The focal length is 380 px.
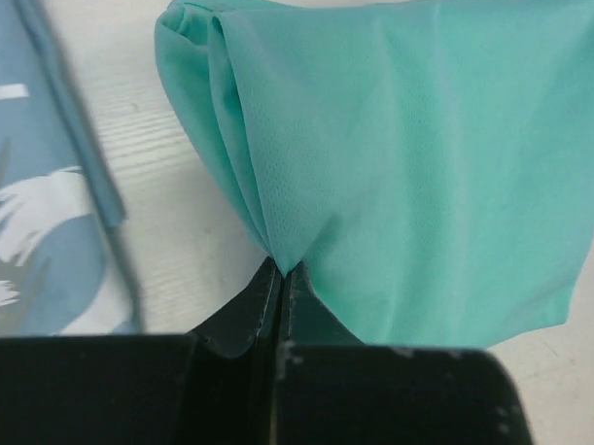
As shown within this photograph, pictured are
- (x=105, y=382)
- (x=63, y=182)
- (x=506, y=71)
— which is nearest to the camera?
(x=105, y=382)

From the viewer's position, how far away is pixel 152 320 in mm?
208

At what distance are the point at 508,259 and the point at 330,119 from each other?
0.452 ft

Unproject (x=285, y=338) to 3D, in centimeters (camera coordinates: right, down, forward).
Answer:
(-0.2, 2.3, 7.5)

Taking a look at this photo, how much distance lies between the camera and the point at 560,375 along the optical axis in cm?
28.0

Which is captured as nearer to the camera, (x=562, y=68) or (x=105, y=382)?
(x=105, y=382)

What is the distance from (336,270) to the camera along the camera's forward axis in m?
0.16

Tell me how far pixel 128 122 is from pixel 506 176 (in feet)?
0.63

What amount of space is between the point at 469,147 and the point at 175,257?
0.518 feet

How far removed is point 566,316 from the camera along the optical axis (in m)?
0.25

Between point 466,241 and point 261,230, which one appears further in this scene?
point 466,241

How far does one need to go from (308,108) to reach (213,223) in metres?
0.09

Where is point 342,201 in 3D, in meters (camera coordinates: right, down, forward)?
(0.018, -0.008, 0.149)

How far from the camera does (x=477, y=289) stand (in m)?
0.21

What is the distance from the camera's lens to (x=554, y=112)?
0.20 metres

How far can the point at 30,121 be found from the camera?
155mm

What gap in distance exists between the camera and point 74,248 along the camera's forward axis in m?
0.17

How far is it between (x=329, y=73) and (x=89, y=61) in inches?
4.24

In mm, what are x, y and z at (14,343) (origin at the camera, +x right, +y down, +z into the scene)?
(-25, 11, 33)

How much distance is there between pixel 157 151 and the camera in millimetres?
185

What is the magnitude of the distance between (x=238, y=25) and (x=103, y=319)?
14.9 centimetres

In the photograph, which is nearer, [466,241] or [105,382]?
[105,382]

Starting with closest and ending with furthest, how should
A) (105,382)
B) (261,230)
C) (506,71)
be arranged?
(105,382) → (261,230) → (506,71)
